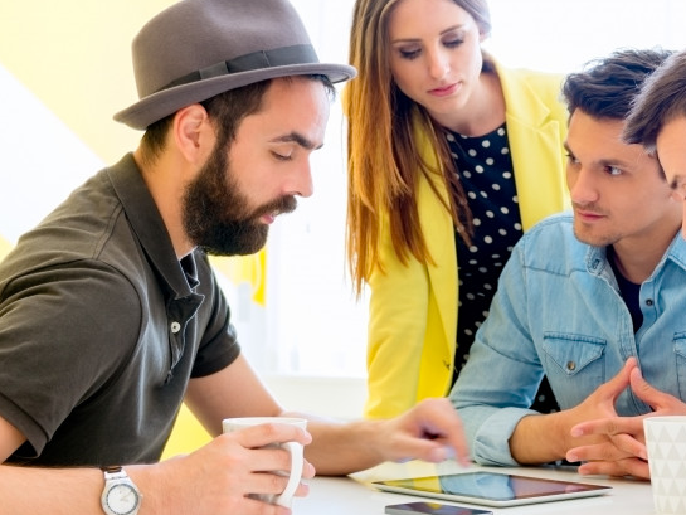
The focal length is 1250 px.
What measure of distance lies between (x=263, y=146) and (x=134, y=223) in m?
0.24

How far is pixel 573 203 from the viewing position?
6.52 ft

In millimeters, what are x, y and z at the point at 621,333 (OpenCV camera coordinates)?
(436, 119, 1939)

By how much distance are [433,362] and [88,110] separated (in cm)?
161

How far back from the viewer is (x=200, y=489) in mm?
1412

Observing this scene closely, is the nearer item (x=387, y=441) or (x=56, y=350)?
(x=56, y=350)

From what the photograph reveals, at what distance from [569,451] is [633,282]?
398 millimetres

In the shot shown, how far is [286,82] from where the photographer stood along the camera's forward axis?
188 centimetres

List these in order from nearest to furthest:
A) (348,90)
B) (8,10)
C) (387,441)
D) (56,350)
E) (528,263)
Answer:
1. (56,350)
2. (387,441)
3. (528,263)
4. (348,90)
5. (8,10)

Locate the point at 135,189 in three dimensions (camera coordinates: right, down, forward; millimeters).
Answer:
(-289, -95, 1788)

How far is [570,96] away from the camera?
2047 millimetres

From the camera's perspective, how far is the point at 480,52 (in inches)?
98.1

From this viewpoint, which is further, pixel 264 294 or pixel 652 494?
pixel 264 294

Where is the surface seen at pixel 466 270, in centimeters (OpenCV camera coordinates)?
(24, 2, 246)

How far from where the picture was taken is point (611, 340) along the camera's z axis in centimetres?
195

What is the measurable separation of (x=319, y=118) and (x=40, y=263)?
20.5 inches

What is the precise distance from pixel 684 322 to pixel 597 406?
0.23 m

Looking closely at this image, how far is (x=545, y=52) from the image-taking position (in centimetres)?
359

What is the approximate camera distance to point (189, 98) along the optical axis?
71.9 inches

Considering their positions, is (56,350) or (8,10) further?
(8,10)

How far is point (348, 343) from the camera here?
392cm

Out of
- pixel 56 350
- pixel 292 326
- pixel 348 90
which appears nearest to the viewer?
pixel 56 350

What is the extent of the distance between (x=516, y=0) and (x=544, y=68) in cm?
23
